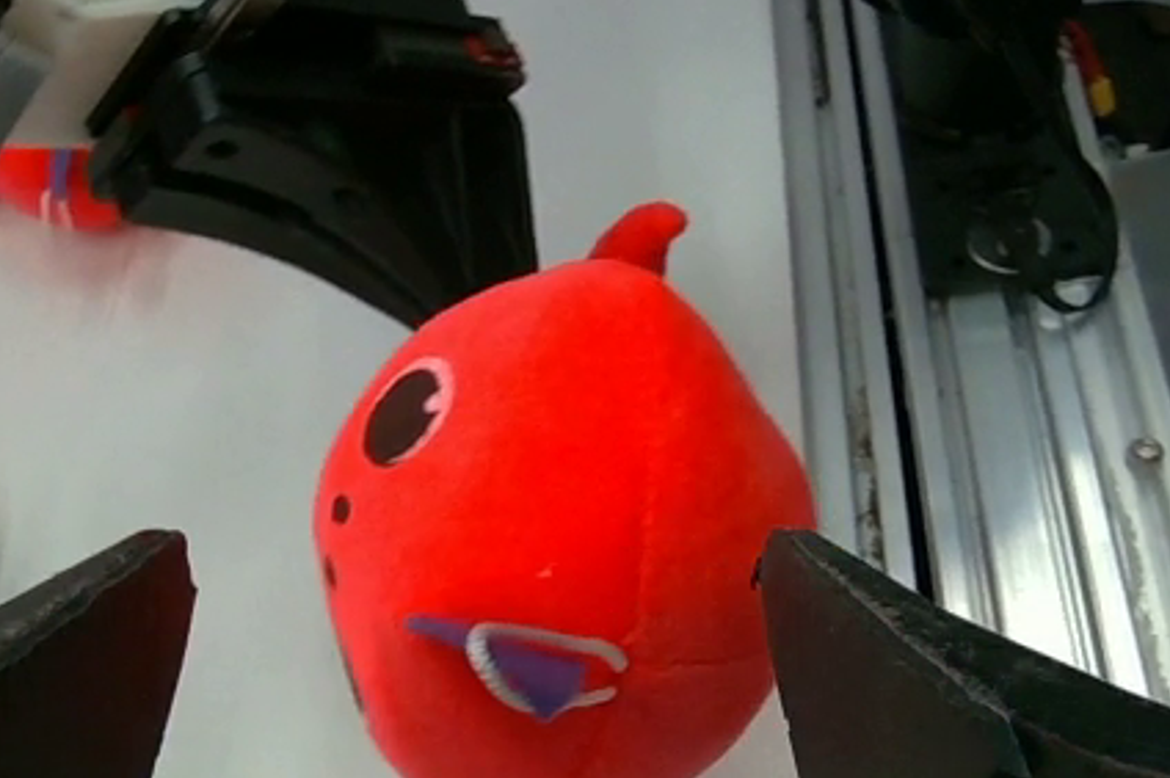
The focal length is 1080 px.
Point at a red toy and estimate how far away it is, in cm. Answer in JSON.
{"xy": [558, 484], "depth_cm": 18.5}
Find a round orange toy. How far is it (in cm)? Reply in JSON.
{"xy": [40, 180], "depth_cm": 54.4}
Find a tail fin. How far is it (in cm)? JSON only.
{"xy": [638, 241], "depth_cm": 30.6}
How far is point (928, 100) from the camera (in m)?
0.447
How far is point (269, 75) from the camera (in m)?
0.243
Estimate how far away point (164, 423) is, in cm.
53.3
